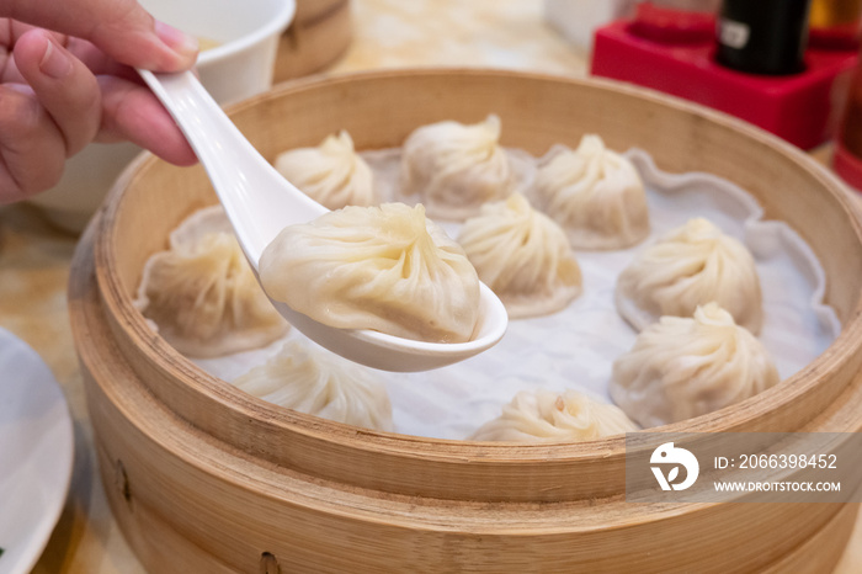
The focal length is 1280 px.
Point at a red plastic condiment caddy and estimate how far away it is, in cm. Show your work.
Pixel: (722, 85)
Edges: (596, 38), (840, 110)
Apparent size = √((840 - 596)² + (110 - 38)²) = 254 px
Physical size ≈ 10.7 cm
Depth = focal length × physical size / apparent size = 1280 × 10.7 / 254 = 53.9 cm
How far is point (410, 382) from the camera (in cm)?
38.3
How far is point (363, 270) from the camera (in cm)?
31.3
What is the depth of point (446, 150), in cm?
46.3
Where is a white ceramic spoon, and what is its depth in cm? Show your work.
Pixel: (290, 207)
Edges: (138, 70), (441, 366)
Apparent size = √((441 - 138)² + (366 - 70)²) = 424 px
Physical size ≈ 11.6 cm
Depth = focal length × physical size / apparent size = 1280 × 11.6 / 424 = 35.0 cm
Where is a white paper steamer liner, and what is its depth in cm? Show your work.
Pixel: (594, 312)
Edges: (209, 371), (810, 253)
Apparent size = √((810 - 209)² + (371 - 253)²) = 612 px
Physical size ≈ 19.4 cm
Depth = focal length × physical size / apparent size = 1280 × 19.4 / 612 = 40.6 cm
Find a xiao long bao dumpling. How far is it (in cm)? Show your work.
Pixel: (376, 272)
Edges: (265, 253), (477, 292)
Apparent size = √((477 - 265)² + (292 - 253)²) = 216 px
Physical size ≈ 5.3 cm
Depth = focal length × physical size / apparent size = 1280 × 5.3 / 216 = 31.4 cm
